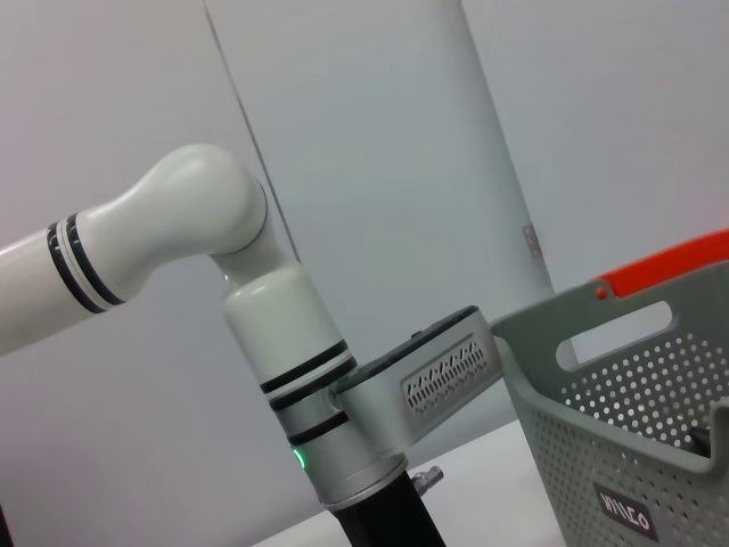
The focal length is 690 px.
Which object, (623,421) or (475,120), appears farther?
(475,120)

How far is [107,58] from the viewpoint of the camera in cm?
76.5

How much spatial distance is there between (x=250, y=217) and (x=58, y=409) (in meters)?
0.478

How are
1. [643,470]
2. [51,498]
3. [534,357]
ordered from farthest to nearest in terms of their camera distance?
[51,498], [534,357], [643,470]

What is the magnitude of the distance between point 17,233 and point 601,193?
0.663 metres

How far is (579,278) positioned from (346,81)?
14.86 inches

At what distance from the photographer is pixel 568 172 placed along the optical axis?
0.836 metres

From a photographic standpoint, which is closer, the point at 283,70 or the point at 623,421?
the point at 623,421

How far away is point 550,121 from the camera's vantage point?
82.7cm

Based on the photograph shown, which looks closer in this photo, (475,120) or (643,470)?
(643,470)

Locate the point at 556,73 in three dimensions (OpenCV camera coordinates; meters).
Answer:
(0.214, -0.235, 0.807)

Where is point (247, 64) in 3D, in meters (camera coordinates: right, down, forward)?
(-0.143, -0.244, 0.801)

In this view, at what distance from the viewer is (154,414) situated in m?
0.792

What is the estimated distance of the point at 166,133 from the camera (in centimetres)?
78.4

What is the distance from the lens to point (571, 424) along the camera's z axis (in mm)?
404

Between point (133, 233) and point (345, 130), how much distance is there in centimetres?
46.6

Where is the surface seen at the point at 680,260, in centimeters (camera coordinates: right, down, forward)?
(27.2, -1.3, 61.4)

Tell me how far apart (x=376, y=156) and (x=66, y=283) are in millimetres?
493

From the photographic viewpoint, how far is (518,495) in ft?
2.200

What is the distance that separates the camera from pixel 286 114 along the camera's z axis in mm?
815

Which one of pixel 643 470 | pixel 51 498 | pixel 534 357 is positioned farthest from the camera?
pixel 51 498

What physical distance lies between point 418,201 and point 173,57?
1.080 feet

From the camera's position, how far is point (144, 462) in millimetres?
792
